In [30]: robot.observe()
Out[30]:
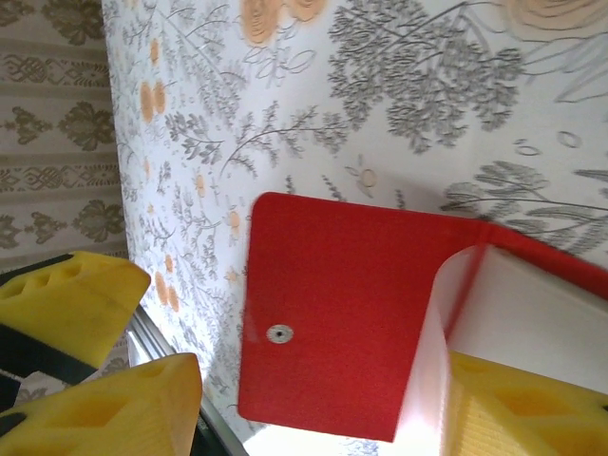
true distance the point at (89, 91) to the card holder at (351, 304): 21.8 inches
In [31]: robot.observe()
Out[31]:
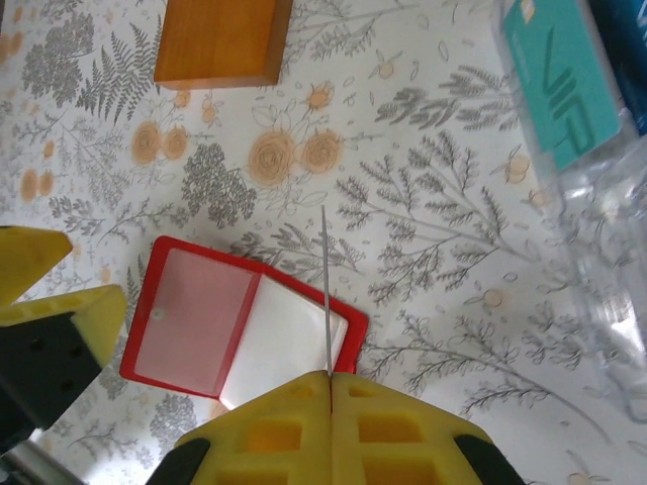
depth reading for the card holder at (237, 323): 10.7 inches
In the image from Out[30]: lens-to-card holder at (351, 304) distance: 5.0 inches
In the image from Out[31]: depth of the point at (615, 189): 7.0 inches
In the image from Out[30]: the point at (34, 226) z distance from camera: 20.5 inches
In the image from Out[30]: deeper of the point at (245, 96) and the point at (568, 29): The point at (245, 96)
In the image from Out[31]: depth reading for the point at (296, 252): 10.5 inches
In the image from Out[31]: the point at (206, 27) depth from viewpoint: 11.8 inches
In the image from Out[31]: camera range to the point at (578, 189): 7.3 inches
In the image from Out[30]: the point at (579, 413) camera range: 2.4 inches
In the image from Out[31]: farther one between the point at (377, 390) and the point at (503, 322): The point at (503, 322)
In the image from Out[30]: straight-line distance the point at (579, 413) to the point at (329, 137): 5.3 inches
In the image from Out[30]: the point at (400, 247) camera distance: 4.6 inches
